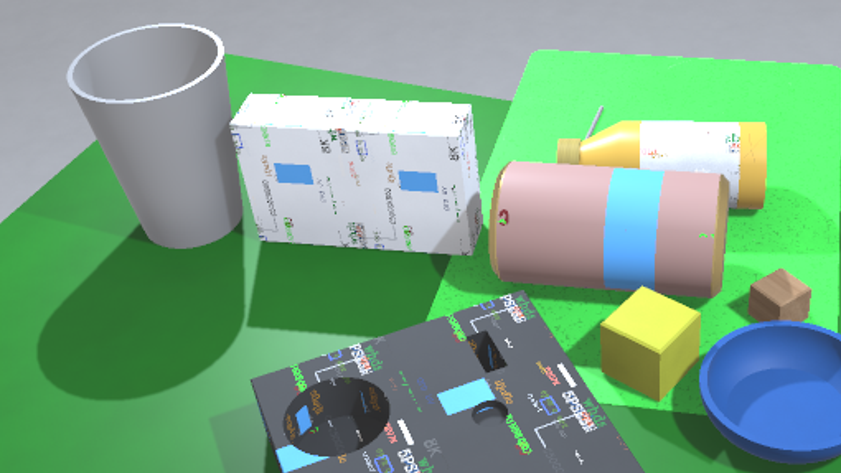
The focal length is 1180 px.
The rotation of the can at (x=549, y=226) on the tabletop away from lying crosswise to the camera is 15 deg.
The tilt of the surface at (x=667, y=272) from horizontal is 89 deg.
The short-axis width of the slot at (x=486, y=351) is 1.1 cm.
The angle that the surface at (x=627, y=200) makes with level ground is 23 deg.
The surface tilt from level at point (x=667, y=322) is 0 deg.
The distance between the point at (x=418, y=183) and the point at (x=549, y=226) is 8.6 cm.
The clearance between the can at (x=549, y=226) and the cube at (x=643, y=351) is 1.3 cm.
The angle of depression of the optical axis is 38 deg.
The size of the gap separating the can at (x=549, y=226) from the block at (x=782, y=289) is 1.5 cm.
